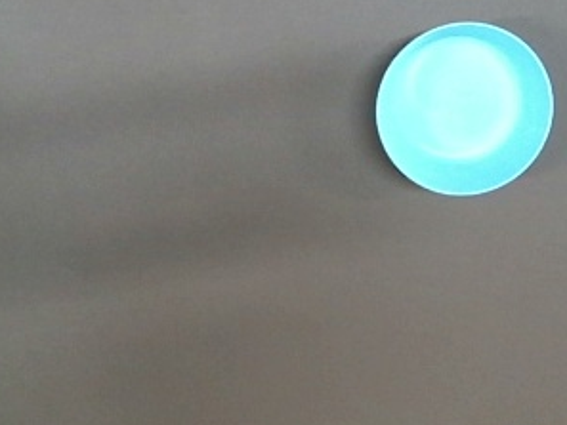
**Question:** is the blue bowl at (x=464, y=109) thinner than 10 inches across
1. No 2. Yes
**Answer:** 2. Yes

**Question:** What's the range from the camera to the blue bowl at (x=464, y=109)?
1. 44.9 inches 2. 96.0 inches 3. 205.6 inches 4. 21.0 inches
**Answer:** 4. 21.0 inches

